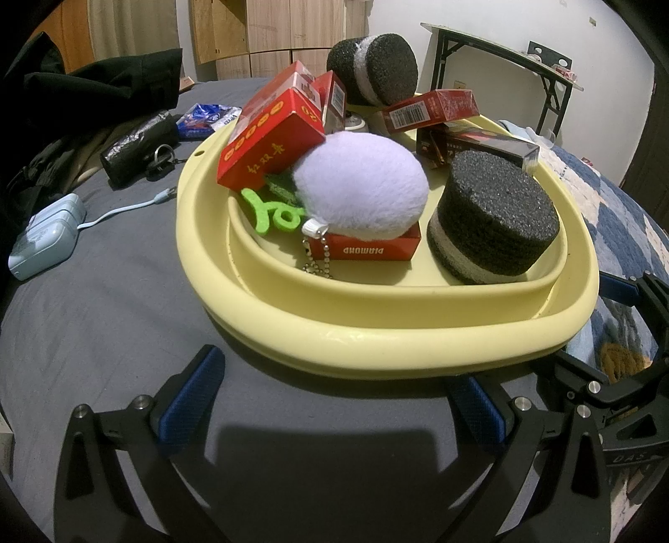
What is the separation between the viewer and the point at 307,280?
3.44 inches

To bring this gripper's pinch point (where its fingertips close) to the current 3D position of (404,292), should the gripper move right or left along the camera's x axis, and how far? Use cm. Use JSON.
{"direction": "right", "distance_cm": 2.4}

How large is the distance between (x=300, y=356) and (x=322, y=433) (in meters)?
0.046

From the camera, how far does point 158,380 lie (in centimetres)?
9.9

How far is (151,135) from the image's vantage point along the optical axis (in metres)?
0.187

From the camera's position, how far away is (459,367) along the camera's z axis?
66 millimetres

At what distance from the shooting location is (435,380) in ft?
0.341

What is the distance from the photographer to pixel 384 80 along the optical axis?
0.141 metres

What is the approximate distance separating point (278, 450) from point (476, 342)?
84 millimetres

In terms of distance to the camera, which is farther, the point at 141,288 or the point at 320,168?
the point at 141,288

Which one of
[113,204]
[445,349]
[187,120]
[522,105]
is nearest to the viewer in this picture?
[445,349]

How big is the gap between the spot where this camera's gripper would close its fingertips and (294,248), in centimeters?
5.2

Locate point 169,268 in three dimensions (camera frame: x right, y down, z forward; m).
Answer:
(-0.100, -0.004, 0.137)

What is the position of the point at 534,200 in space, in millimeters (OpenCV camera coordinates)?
(102, -37, 95)

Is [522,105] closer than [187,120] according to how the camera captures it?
No

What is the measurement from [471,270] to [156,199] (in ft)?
0.747

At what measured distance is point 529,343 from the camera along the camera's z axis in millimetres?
64

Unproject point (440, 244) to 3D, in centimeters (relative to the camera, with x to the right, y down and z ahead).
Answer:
(5.6, -1.6, 12.3)

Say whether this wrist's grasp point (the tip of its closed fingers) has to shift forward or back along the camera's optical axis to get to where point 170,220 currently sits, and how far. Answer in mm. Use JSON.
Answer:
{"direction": "forward", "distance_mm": 31}

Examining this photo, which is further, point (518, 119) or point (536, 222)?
point (518, 119)

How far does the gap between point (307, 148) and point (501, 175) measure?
3.81 inches

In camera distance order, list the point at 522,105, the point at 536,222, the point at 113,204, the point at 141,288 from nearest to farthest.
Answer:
the point at 536,222
the point at 141,288
the point at 113,204
the point at 522,105

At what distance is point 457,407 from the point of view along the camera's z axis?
9.5 centimetres

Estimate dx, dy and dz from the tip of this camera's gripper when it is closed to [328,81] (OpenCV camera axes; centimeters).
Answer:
(-0.1, -16.4, 0.6)

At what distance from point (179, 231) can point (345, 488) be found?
0.413ft

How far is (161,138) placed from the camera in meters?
0.198
